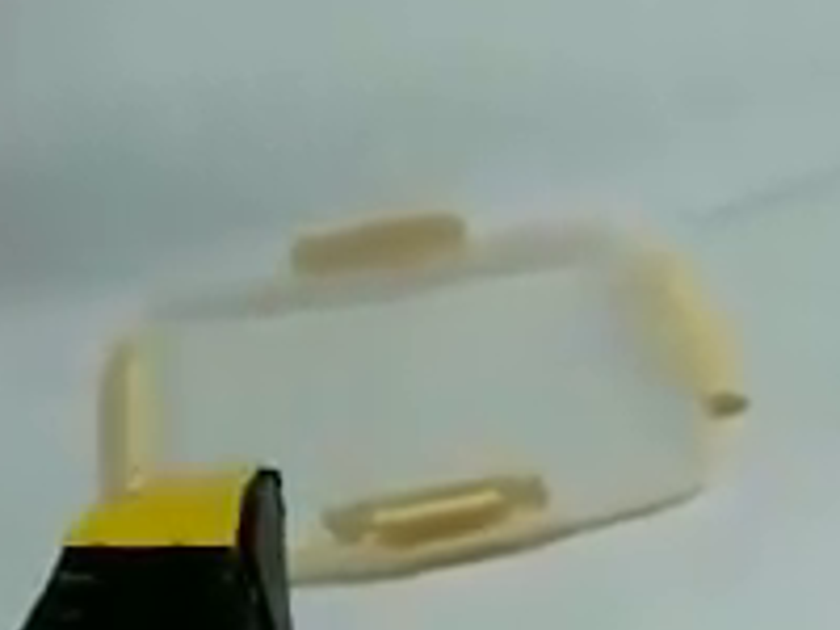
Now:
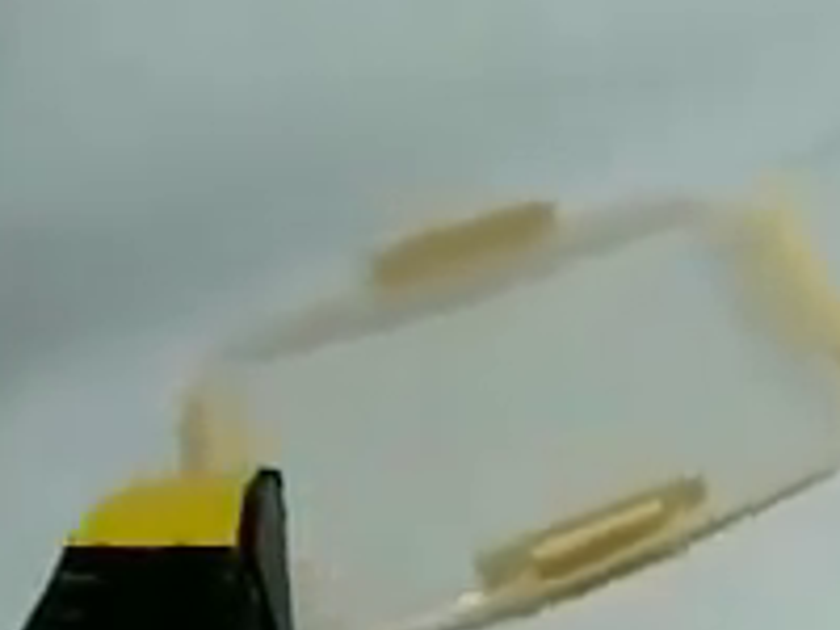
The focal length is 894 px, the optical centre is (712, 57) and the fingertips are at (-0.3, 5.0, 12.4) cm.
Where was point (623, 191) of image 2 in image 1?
[530, 218]
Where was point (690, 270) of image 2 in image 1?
[581, 302]
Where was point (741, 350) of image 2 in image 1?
[615, 379]
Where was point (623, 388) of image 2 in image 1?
[500, 395]
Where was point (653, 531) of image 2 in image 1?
[495, 522]
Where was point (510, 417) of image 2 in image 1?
[393, 405]
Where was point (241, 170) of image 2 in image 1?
[204, 154]
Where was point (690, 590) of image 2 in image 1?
[527, 585]
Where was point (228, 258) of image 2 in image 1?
[178, 232]
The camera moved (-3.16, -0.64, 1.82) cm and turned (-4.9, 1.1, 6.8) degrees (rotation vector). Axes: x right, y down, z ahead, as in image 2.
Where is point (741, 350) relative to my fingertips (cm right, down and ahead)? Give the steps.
Match in image 1: (615, 379)
Lens distortion: large, but it has little effect on this depth
With the camera's turn undone = (615, 379) rotated by (4.9, -1.1, -6.8) degrees = (634, 306)
Shift in x = 634 - 741 = -107 px
Pixels from centre = 634 - 712 = -78 px
Depth = (focal length · move right - pixels from centre · move ahead) / shift = (894 · (-3.16) - (-78) · 1.82) / (-107) = (-2825.04 - (-141.96)) / (-107) = -2683.08 / (-107) = 25.1 cm
Right of the camera ≈ 0.8 cm
Down from the camera ≈ 8.6 cm
Offset = (right, down, depth) - fingertips = (0.8, 8.6, 25.1) - (-0.3, 5.0, 12.4) = (1.1, 3.6, 12.7) cm
If I closed now, would that point be between the fingertips? no
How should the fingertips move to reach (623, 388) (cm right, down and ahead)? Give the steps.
Match in image 1: (500, 395)
Lens distortion: too large to triangulate
Estimated depth ≈ 24.9 cm
Right of the camera ≈ -2.6 cm
Down from the camera ≈ 9.7 cm
Offset = (right, down, depth) - fingertips = (-2.6, 9.7, 24.9) - (-0.3, 5.0, 12.4) = (-2.3, 4.7, 12.5) cm
If I closed now, would that point be between the fingertips? no
